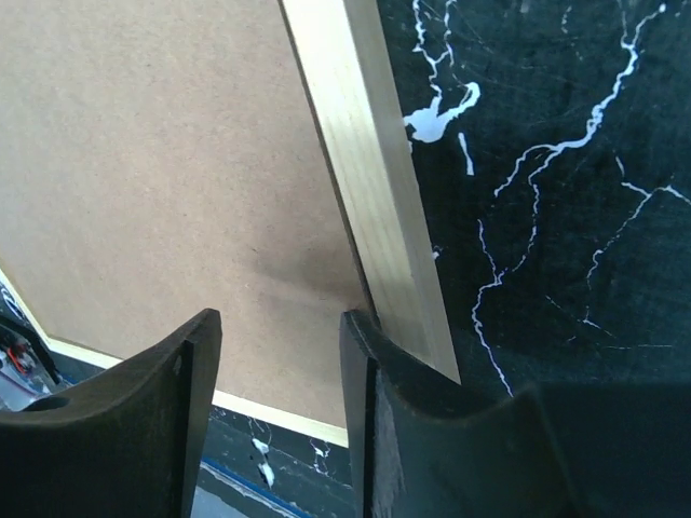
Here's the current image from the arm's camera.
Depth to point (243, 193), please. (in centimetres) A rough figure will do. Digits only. 15
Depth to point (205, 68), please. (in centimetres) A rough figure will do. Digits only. 13
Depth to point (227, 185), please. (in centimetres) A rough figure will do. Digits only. 16
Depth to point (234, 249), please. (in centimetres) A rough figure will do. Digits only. 17
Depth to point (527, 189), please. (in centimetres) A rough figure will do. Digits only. 12
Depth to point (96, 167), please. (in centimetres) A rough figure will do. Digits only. 19
